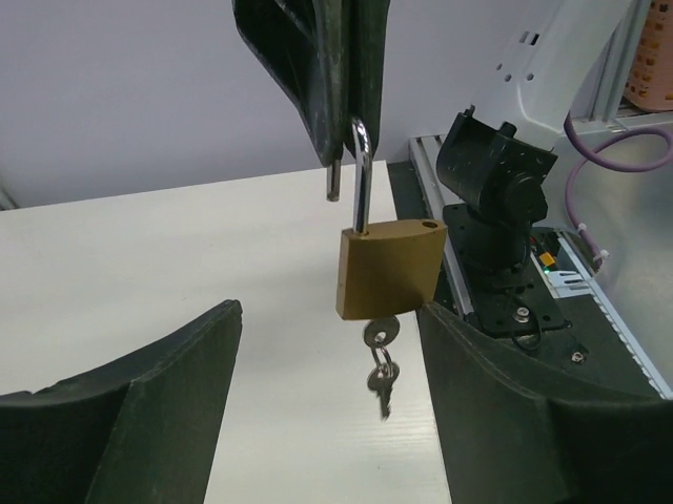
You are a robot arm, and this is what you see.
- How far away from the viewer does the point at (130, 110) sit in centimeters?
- approx. 63.4 centimeters
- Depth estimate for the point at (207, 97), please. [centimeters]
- approx. 62.5 centimeters
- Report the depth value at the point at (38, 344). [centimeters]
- approx. 43.1 centimeters
